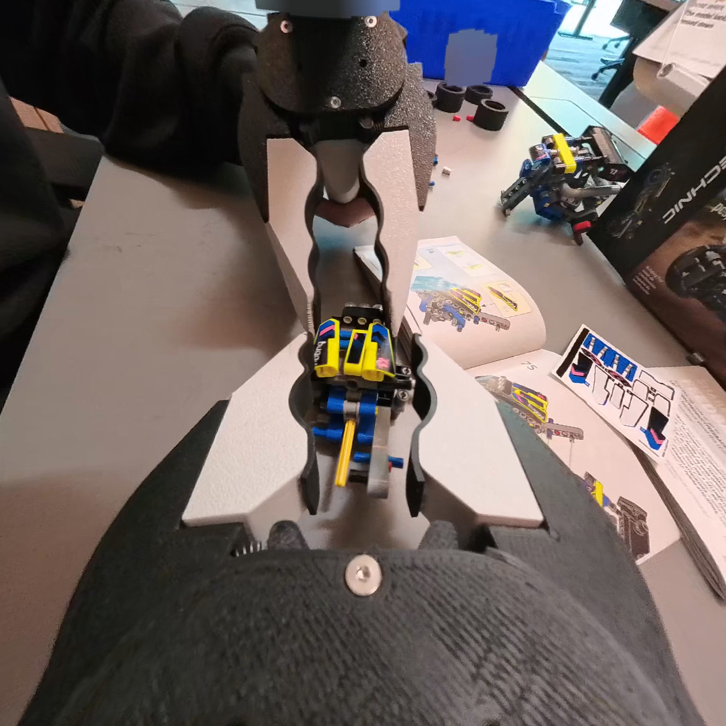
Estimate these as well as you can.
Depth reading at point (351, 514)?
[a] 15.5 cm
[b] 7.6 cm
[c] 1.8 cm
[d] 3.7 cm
a

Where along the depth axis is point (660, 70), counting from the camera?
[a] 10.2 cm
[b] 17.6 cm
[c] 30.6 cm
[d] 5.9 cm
c

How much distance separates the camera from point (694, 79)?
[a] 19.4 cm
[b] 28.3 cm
b

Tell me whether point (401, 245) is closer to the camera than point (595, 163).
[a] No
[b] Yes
b

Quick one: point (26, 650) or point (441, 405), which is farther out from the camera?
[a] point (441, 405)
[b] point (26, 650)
b

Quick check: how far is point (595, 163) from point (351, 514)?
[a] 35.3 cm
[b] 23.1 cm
a

